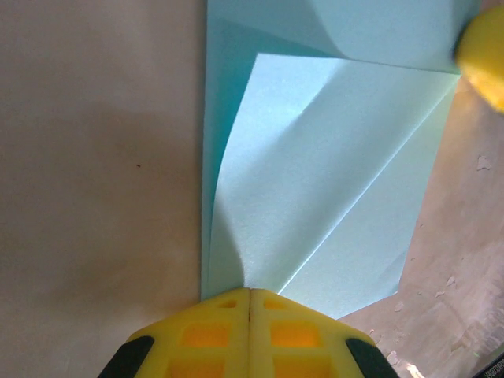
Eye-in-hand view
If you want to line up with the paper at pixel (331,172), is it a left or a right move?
Right
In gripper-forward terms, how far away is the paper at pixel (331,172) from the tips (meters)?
0.016 m
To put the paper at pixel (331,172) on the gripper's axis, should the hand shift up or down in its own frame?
Up
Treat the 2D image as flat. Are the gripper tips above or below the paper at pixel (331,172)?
Below
